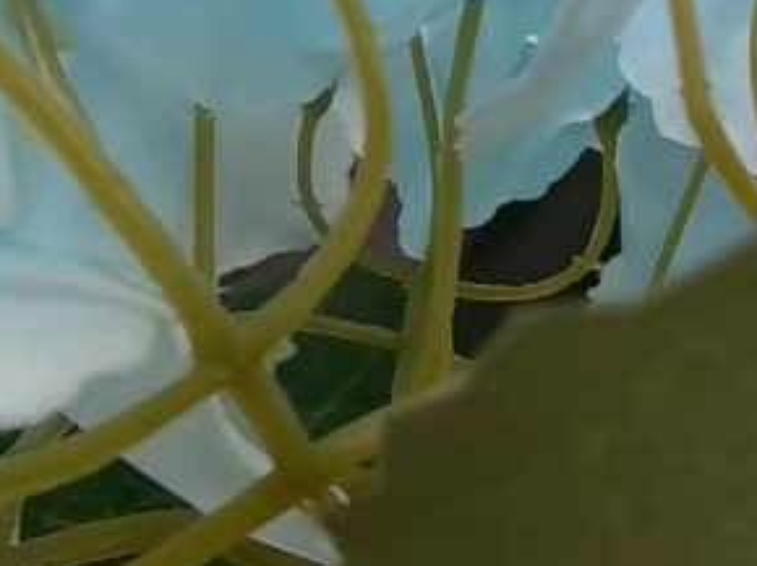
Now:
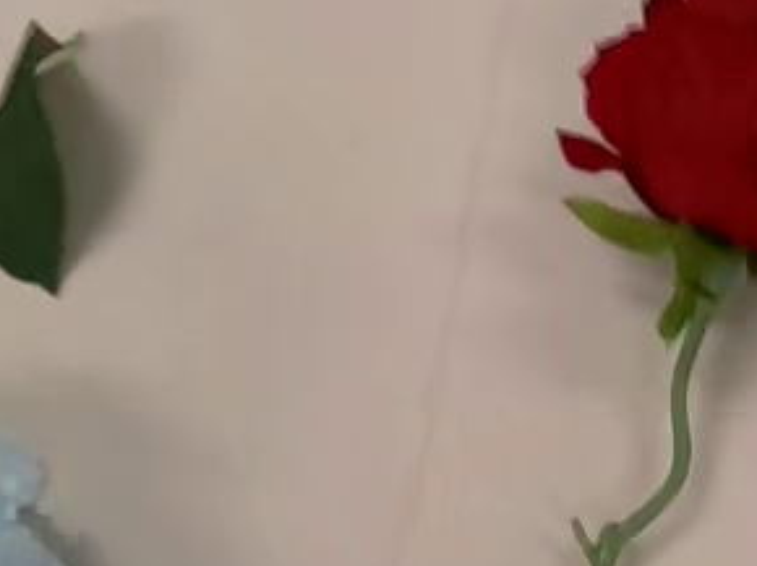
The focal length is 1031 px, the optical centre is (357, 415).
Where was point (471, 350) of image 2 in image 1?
out of view
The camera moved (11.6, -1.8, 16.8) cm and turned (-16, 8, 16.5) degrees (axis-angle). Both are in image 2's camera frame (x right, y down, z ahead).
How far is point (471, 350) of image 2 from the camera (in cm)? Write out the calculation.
In image 1: out of view, so can't triangulate
Estimated depth: about 30.5 cm
